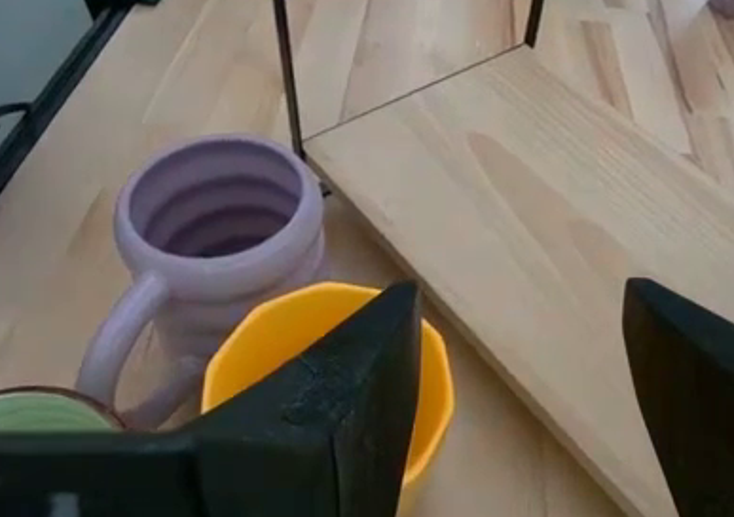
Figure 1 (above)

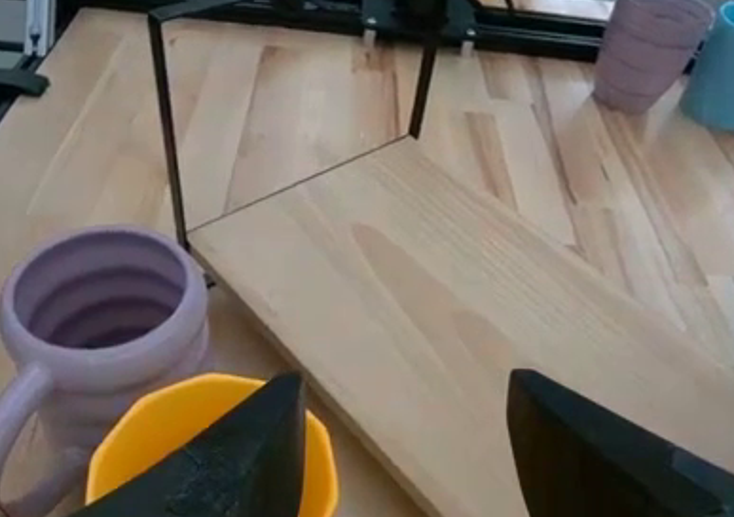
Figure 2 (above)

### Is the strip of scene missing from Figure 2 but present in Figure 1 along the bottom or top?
bottom

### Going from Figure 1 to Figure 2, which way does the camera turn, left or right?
right

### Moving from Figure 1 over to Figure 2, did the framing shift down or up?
up

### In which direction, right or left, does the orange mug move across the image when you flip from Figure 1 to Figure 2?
left

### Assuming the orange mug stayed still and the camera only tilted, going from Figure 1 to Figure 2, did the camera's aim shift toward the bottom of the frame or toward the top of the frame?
toward the top of the frame

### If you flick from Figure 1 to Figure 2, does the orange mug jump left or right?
left

